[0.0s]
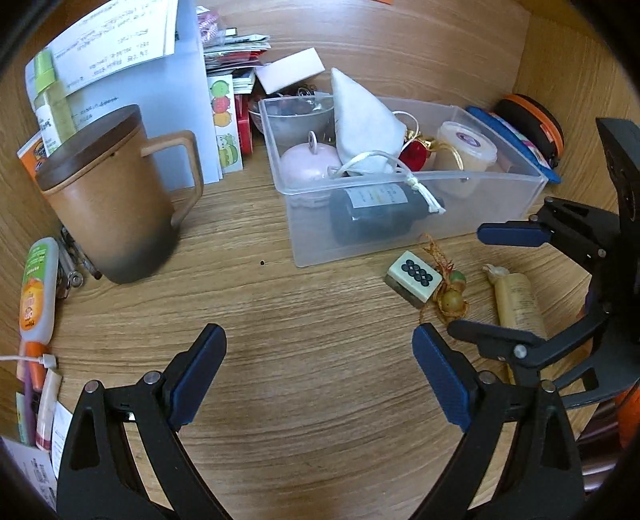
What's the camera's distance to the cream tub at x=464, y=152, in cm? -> 18.4 centimetres.
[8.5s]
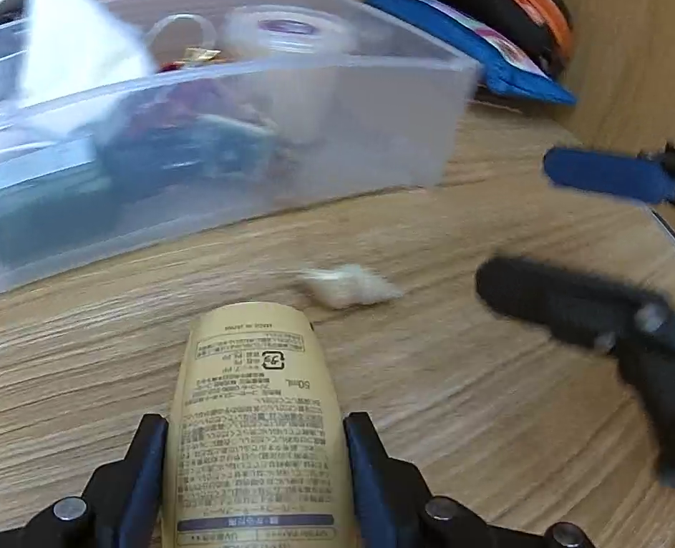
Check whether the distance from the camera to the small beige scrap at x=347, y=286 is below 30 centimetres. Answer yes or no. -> Yes.
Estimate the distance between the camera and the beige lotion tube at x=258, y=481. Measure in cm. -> 8.8 centimetres.
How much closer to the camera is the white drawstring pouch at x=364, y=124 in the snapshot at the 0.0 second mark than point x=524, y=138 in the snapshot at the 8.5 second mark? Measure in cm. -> 17.4 centimetres.
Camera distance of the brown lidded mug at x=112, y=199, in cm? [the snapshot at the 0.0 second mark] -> 10.4 centimetres.
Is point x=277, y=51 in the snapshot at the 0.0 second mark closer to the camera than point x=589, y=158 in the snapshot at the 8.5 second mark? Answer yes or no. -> No.
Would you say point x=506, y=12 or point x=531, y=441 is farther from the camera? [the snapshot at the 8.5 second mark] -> Point x=506, y=12.
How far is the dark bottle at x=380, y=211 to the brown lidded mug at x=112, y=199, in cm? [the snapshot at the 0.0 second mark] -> 16.6 centimetres.
